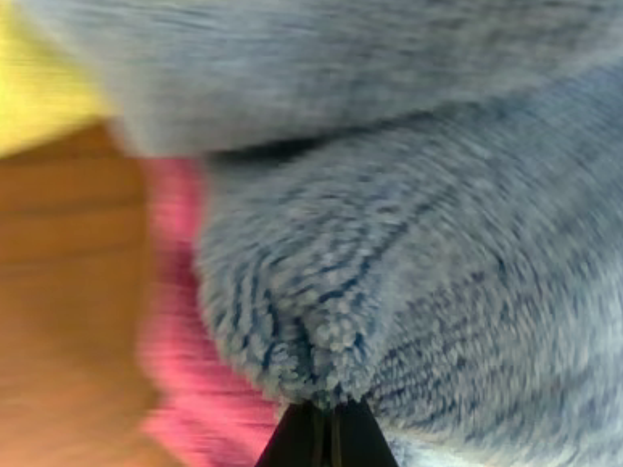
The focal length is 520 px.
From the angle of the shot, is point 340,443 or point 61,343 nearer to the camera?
point 340,443

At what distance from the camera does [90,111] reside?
0.153m

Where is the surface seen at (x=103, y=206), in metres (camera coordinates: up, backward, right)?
(0.008, -0.165, -0.065)

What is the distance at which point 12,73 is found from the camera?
136 millimetres

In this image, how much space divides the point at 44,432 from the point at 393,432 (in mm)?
114

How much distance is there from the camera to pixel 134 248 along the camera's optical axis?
0.547 feet

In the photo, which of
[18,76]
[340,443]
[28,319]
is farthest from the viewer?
[28,319]

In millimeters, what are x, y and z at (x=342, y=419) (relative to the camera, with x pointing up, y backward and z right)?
(-28, -79, 5)

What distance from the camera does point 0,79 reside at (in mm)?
136

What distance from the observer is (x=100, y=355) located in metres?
0.163

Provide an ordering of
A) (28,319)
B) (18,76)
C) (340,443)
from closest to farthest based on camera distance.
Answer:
1. (340,443)
2. (18,76)
3. (28,319)

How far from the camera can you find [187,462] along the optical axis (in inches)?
6.53

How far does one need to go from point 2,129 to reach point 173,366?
80 mm

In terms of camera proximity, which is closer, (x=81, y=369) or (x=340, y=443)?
(x=340, y=443)

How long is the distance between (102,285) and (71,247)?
0.049 ft

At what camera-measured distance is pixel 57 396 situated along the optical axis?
16.0 cm

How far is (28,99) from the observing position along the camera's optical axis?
14.1 cm

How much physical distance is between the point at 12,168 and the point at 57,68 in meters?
0.040

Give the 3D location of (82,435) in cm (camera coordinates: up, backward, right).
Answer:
(-6.2, -16.1, -7.0)

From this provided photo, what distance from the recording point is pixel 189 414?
153 millimetres

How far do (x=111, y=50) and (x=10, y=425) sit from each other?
11.4 cm

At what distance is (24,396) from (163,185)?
76 mm
